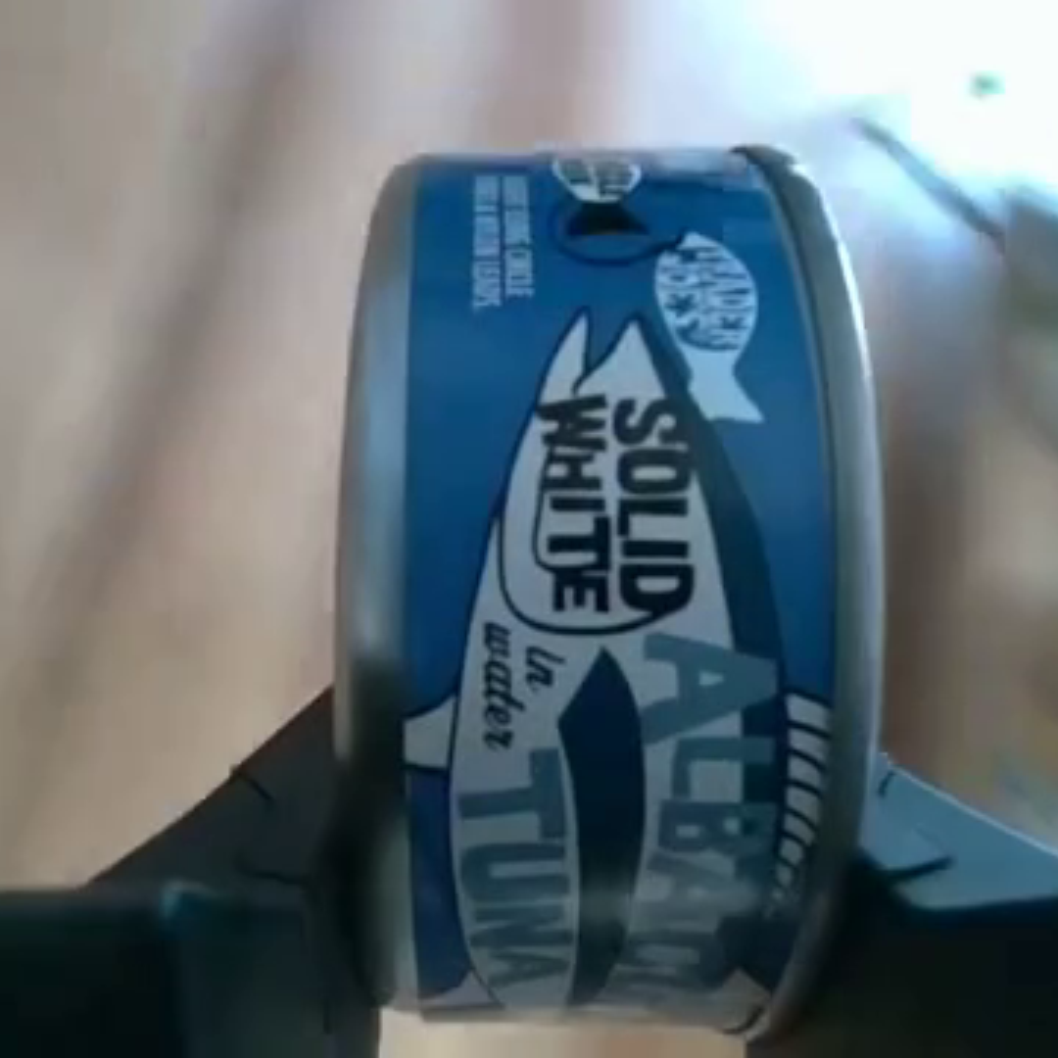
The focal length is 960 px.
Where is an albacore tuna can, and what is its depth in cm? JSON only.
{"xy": [606, 583], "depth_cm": 6.3}
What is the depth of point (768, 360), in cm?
6.6
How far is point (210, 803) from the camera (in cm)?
6.9
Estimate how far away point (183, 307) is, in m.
0.158
